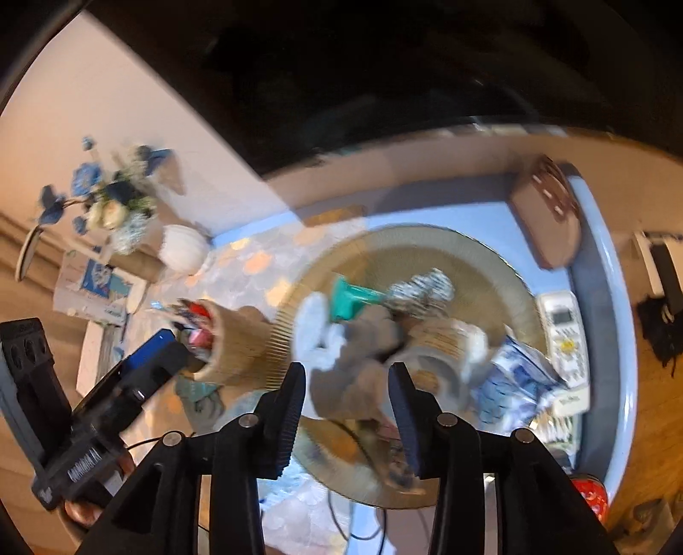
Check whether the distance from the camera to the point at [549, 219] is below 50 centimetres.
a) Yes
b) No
a) Yes
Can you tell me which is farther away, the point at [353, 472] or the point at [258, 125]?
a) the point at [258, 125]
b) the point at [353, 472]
b) the point at [353, 472]
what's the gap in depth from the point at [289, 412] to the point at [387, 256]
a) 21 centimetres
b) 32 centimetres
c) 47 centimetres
a) 21 centimetres
